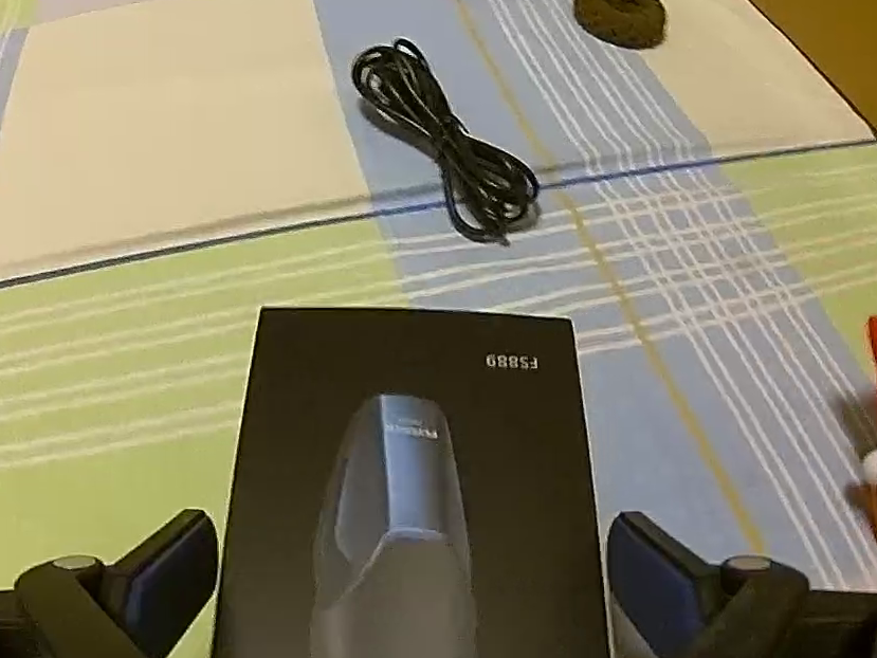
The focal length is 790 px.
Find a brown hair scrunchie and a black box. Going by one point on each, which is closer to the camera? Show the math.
Brown hair scrunchie: pixel (621, 13), depth ≈ 34.2 cm
Black box: pixel (409, 581), depth ≈ 12.3 cm
Depths: 12.3 < 34.2
Answer: black box
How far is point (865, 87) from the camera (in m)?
0.323
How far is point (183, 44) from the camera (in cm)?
32.8
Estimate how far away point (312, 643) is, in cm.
11.9
